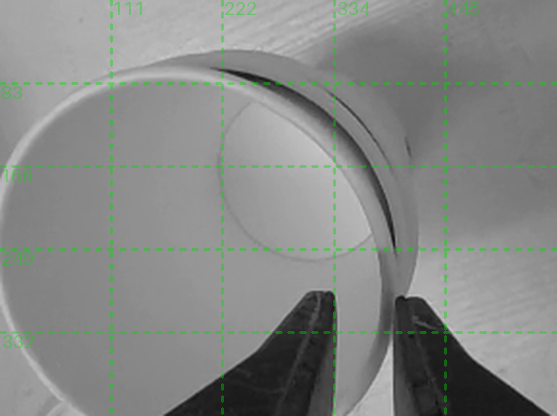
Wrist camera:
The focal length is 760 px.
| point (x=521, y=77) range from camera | 10.6 inches |
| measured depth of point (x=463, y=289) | 11.6 inches |
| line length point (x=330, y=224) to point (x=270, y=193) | 0.9 inches |
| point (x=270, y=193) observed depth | 9.6 inches |
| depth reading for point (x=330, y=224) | 9.9 inches |
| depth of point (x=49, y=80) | 12.6 inches |
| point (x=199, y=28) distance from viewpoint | 11.7 inches |
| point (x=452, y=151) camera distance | 11.1 inches |
